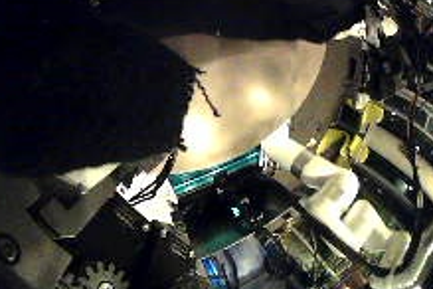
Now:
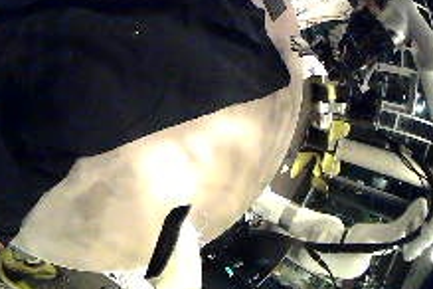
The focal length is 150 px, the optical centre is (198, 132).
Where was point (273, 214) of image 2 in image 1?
[287, 160]
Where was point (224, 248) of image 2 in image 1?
[234, 190]
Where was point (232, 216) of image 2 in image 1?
[246, 145]
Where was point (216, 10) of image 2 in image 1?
out of view
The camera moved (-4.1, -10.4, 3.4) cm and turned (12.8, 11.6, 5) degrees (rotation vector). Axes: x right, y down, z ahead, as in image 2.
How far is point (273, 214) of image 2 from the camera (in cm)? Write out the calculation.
Match in image 1: (287, 160)
Lens distortion: too large to triangulate
Depth ≈ 40.7 cm
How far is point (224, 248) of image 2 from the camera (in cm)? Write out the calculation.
Match in image 1: (234, 190)
Lens distortion: too large to triangulate
Depth ≈ 41.1 cm
